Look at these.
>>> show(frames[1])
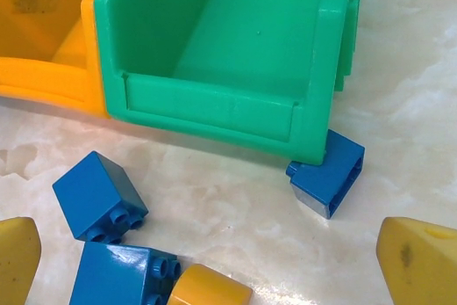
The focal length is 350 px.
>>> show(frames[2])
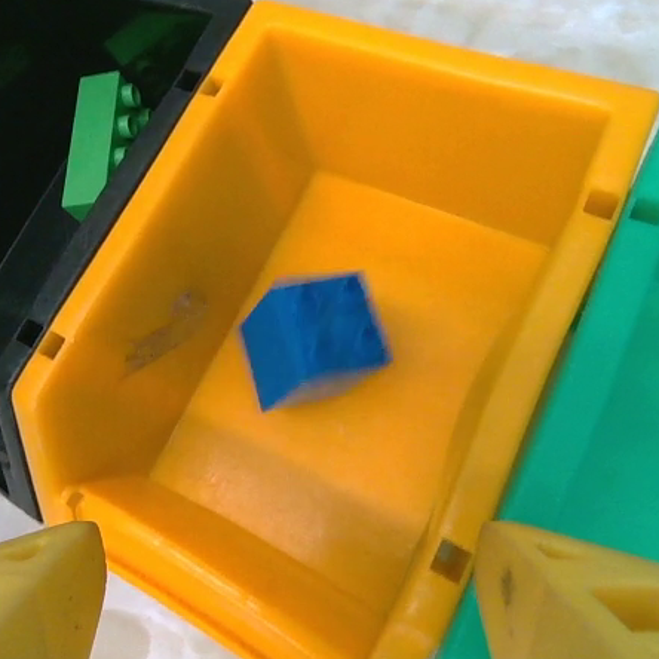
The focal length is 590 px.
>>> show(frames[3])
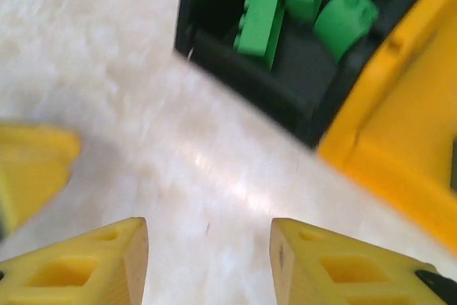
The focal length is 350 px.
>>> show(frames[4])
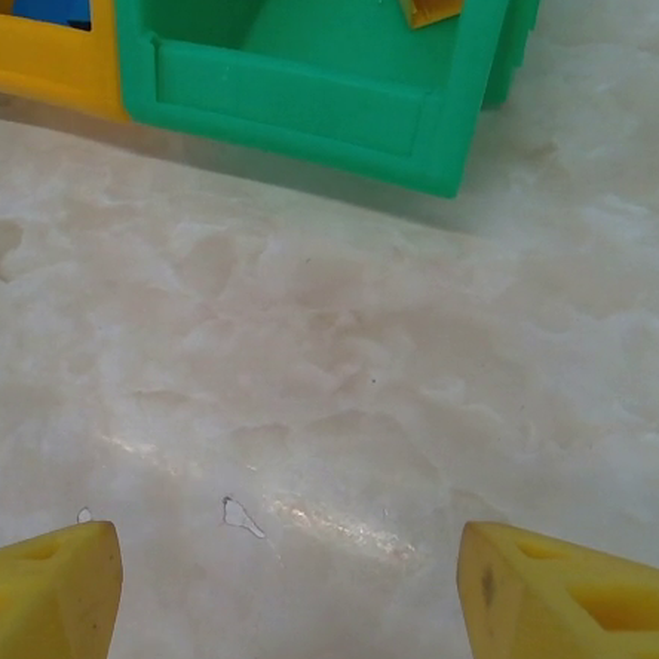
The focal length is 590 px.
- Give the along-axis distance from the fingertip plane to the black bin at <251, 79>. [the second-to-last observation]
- 13.2 centimetres
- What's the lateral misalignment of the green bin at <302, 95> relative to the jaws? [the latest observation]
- 0.5 centimetres to the right
